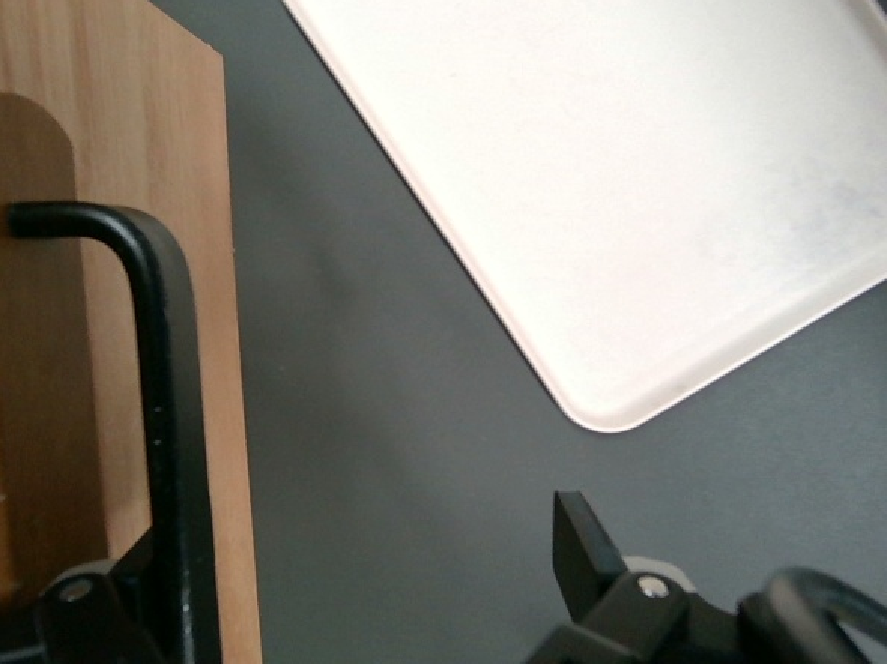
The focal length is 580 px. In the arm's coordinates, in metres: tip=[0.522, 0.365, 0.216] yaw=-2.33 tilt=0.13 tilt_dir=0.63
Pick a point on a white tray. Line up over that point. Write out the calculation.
White tray: at (638, 129)
Where the gripper would land: (443, 347)
Error right in the picture ≈ 0.121 m
Error up in the picture ≈ 0.135 m
Picture right, in the arm's axes = (cos(yaw), sin(yaw)) = (cos(-2.33), sin(-2.33)) = (-0.688, -0.725)
Picture up, in the arm's axes = (-sin(yaw), cos(yaw)) = (0.725, -0.688)
Move = error right · picture right + error up · picture up = 0.121 · (-0.688, -0.725) + 0.135 · (0.725, -0.688) = (0.015, -0.181) m
Target = tip + move = (0.522, 0.365) + (0.015, -0.181) = (0.537, 0.184) m
Distance to move = √(0.015² + (-0.181)²) = 0.182 m
Lined up before moving (within 0.02 m)? 0.182 ≥ 0.02, so no
